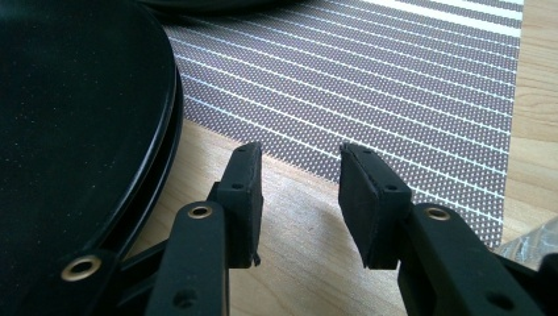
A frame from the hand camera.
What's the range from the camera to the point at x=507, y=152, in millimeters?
132 mm

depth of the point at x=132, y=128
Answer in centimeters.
10.6 cm

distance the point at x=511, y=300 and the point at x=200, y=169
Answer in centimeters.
11.4 cm

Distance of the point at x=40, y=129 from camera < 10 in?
Yes

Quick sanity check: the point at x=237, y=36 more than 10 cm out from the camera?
Yes

